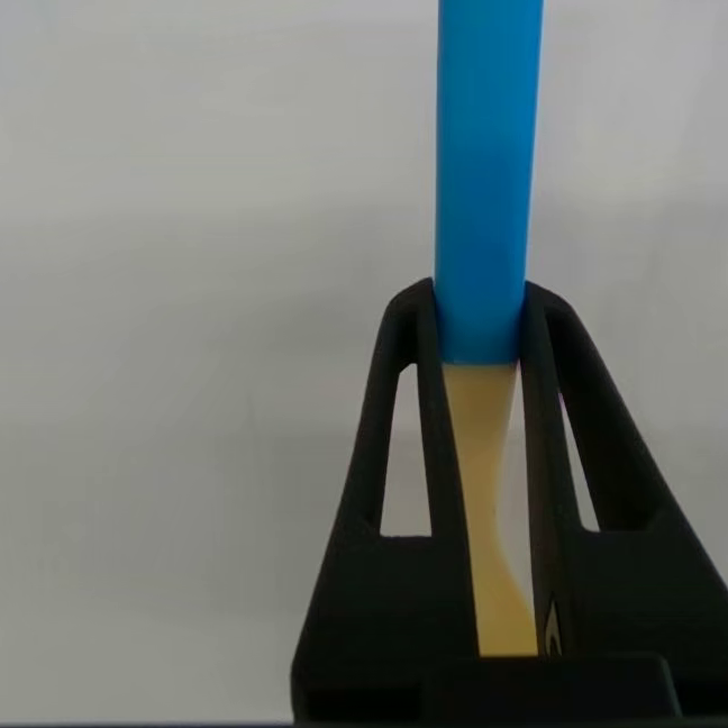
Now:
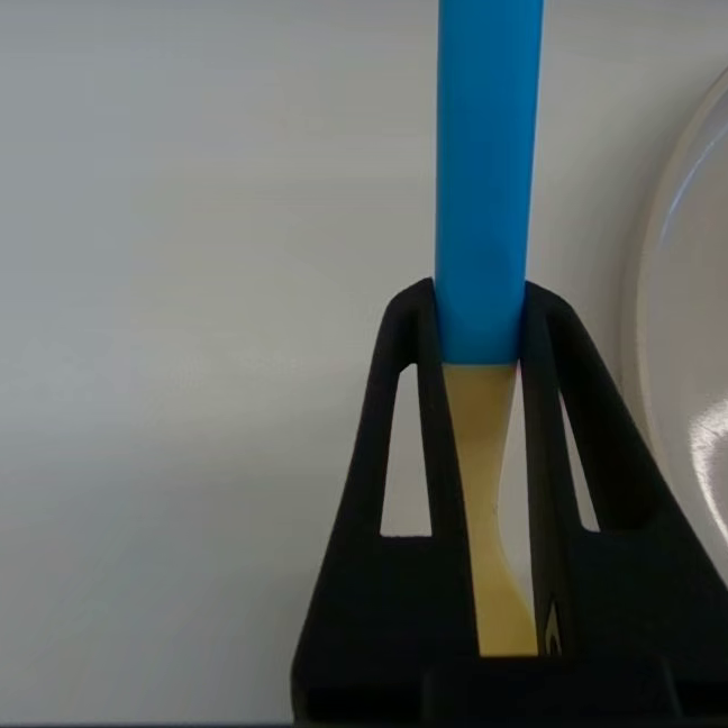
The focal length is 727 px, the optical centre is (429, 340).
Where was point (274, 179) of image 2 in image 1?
out of view
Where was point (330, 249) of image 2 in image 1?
out of view
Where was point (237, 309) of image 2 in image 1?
out of view
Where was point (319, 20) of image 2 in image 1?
out of view
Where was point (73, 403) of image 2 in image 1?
out of view
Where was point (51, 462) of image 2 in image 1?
out of view
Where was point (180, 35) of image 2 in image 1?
out of view
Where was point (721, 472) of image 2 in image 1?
out of view
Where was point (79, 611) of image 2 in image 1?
out of view
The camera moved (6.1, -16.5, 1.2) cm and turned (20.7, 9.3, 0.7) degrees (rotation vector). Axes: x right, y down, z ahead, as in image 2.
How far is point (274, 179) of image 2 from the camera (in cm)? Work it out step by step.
In image 1: out of view, so can't triangulate
Depth by eye ≈ 20.5 cm
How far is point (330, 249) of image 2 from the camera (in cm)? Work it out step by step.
In image 1: out of view, so can't triangulate
Depth by eye ≈ 20.3 cm
